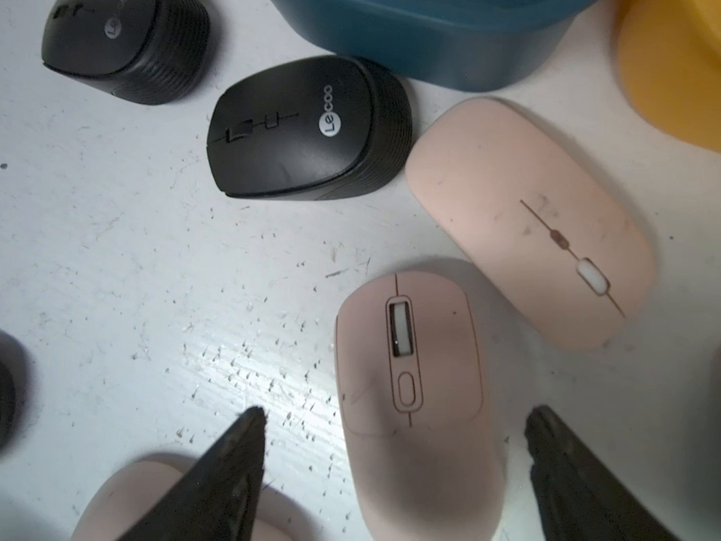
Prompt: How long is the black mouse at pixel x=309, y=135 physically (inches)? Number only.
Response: 3.8

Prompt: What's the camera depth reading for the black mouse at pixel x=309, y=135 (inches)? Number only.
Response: 5.7

